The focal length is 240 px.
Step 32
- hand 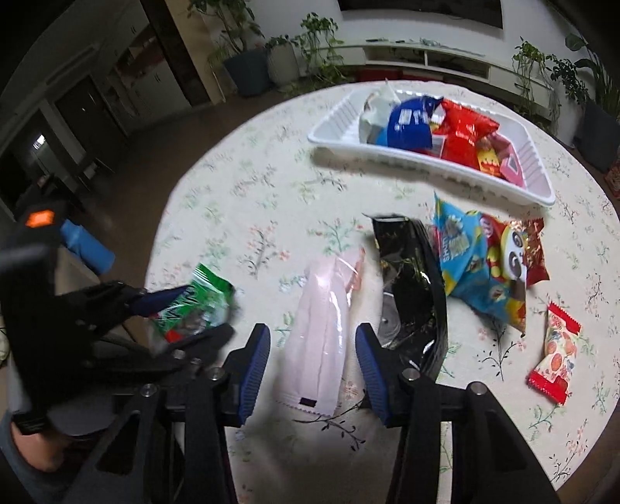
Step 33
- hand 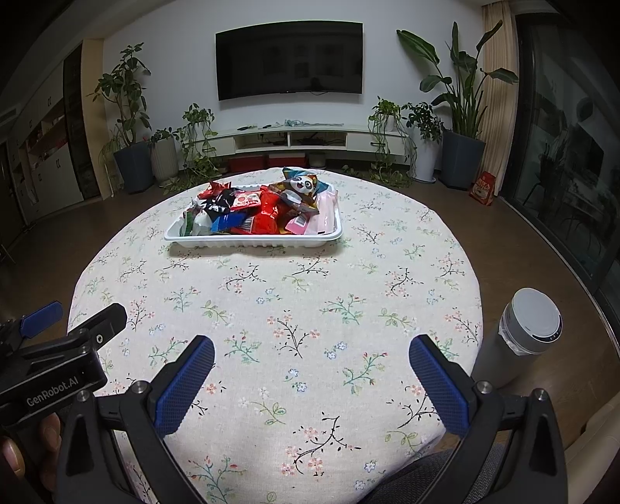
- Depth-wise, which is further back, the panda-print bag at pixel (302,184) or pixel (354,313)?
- The panda-print bag at pixel (302,184)
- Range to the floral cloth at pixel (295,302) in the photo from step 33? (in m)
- 0.258 meters
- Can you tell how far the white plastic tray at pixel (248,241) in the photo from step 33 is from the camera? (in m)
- 0.325 meters
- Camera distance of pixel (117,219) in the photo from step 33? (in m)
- 1.615 meters
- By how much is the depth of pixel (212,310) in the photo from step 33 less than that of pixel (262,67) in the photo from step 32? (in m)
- 1.370 meters
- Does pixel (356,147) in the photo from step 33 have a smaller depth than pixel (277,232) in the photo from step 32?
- No
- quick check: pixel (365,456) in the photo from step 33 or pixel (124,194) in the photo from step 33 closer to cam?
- Pixel (365,456) in the photo from step 33
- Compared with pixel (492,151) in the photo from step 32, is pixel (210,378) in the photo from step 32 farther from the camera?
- No
